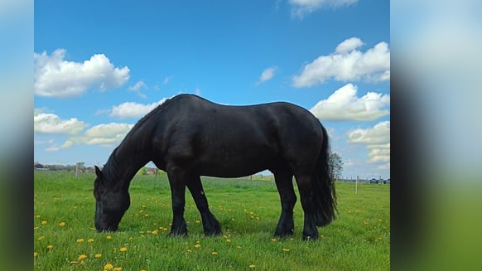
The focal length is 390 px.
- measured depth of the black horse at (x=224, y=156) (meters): 4.30
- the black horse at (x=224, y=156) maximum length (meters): 2.55
